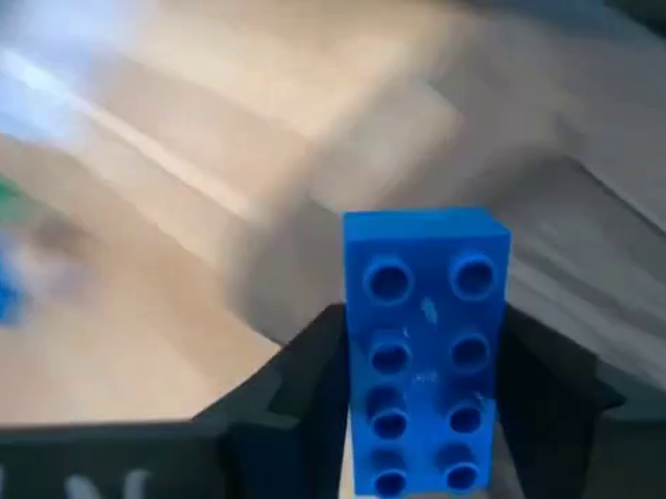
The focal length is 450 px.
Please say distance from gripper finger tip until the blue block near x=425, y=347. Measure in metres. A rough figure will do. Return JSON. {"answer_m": 0.02}
